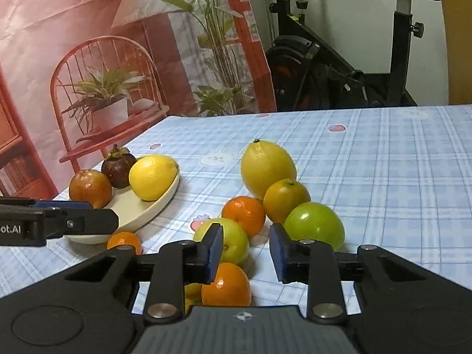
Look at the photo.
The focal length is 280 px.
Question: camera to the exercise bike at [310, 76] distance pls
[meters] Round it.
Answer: 1.20 m

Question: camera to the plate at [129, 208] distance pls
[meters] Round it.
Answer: 0.36 m

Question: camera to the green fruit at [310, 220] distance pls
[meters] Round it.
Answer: 0.20 m

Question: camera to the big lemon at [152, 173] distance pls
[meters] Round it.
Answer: 0.34 m

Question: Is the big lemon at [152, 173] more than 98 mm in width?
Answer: no

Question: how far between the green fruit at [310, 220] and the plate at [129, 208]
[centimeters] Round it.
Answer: 26 cm

